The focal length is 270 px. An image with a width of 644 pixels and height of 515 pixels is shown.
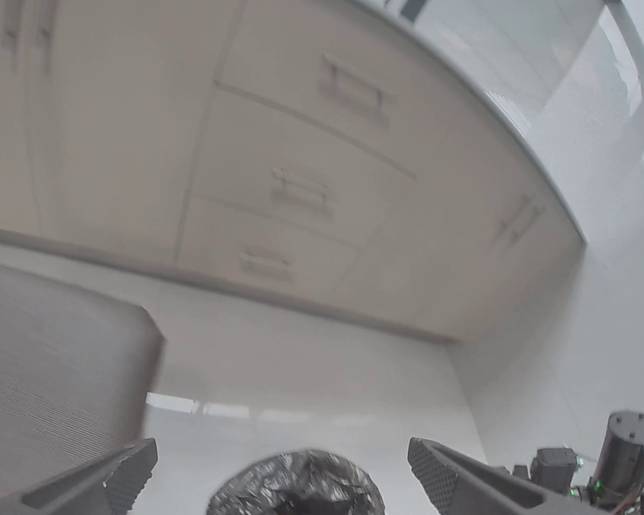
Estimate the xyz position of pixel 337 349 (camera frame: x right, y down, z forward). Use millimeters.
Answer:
(58, 305, 873)

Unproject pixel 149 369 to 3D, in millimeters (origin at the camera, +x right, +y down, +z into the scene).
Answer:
(-120, 75, 151)

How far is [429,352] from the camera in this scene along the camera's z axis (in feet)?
3.792

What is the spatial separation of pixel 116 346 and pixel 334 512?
42.2cm

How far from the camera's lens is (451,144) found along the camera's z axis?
1.839ft

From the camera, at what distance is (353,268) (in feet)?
2.475

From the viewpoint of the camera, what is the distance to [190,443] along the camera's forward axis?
435mm

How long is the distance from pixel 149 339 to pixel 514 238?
95.0 centimetres

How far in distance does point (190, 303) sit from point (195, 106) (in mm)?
522

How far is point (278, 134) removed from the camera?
19.46 inches

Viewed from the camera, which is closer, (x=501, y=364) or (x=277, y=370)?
(x=277, y=370)

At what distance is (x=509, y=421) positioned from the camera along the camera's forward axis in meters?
0.838

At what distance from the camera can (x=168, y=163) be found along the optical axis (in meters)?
0.477

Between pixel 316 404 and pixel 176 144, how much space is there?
0.714m

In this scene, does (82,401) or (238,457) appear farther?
(238,457)

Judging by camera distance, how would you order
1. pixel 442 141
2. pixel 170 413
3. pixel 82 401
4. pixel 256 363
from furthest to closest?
pixel 256 363
pixel 442 141
pixel 170 413
pixel 82 401

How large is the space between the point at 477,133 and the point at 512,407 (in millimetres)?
985

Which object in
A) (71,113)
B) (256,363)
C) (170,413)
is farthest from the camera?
(256,363)

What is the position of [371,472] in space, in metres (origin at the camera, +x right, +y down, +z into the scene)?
(0.161, 0.574, 0.591)

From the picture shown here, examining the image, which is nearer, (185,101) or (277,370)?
(185,101)

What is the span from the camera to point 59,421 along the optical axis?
8.7cm

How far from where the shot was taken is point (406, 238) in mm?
712

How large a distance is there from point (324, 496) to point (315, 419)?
32.5 cm
